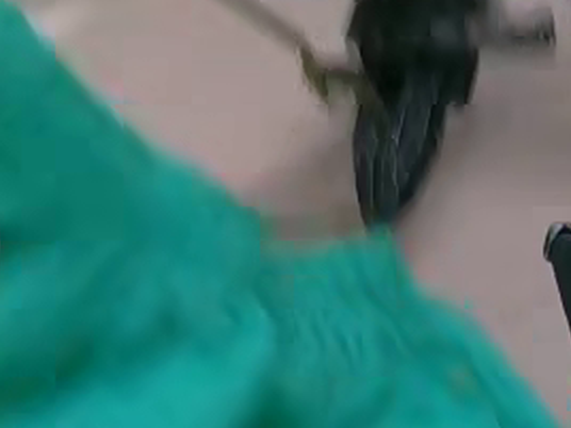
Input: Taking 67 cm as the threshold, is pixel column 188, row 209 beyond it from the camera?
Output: No.
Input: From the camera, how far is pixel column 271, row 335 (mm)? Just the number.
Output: 298
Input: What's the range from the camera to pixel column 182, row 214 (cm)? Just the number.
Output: 33
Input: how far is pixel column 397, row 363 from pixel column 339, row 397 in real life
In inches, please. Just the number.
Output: 1
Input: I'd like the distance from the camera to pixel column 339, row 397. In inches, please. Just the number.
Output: 11
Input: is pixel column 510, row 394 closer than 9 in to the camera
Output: No.
